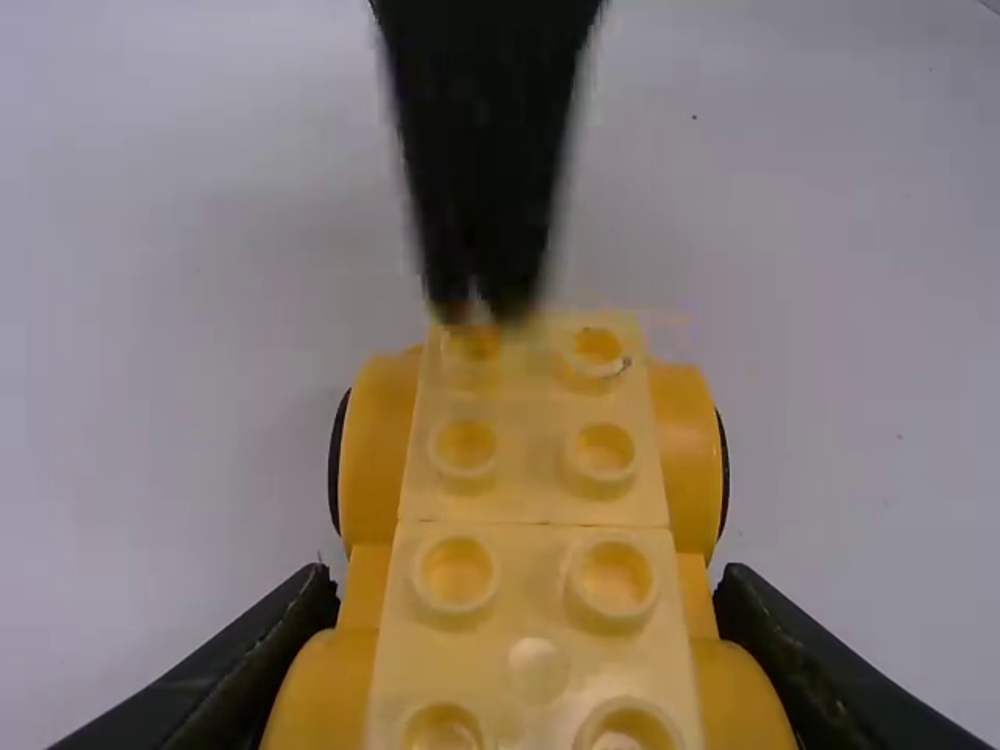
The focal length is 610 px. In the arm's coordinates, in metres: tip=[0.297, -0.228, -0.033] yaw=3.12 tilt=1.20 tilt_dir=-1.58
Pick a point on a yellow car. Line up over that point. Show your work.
Yellow car: at (535, 539)
Going straight down, the gripper lands at: (516, 602)
Gap right in the image ≈ 0.003 m
Gap up in the image ≈ -0.006 m (as if seen from straight overhead; perspective puts the point's pixel above the landing spot)
Image right, in the arm's axes = (cos(yaw), sin(yaw)) = (cos(3.12), sin(3.12)) = (-1.000, 0.022)
Image up, in the arm's axes = (-sin(yaw), cos(yaw)) = (-0.022, -1.000)
Move = gap right * image right + gap up * image up = 0.003 * (-1.000, 0.022) + (-0.006) * (-0.022, -1.000) = (-0.003, 0.006) m
Target = tip + move = (0.297, -0.228) + (-0.003, 0.006) = (0.294, -0.222) m
Length of the move = sqrt((-0.003)^2 + 0.006^2) = 0.007 m
Lined up before moving (within 0.02 m)? 0.007 < 0.02, so yes
